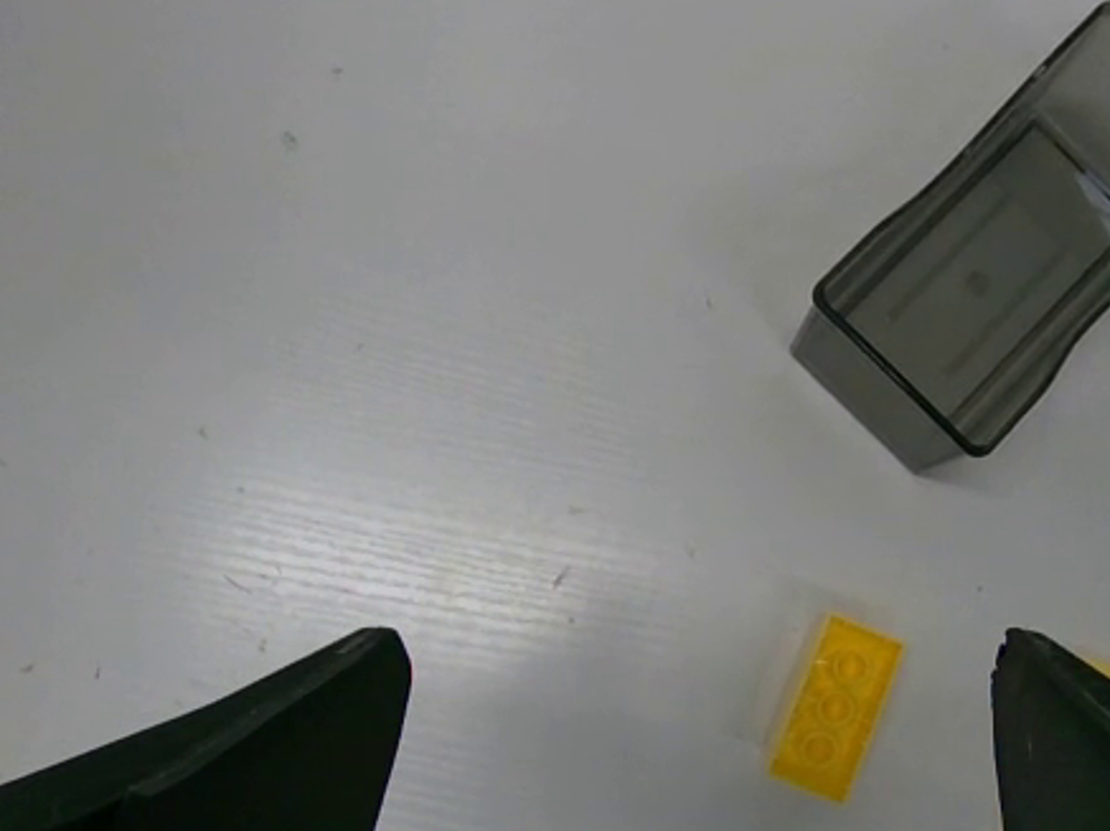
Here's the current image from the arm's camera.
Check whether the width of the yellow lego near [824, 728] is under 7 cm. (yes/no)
yes
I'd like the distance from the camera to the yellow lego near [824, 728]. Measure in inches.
Close to 14.1 in.
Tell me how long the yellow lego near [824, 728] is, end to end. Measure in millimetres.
It comes to about 61 mm.
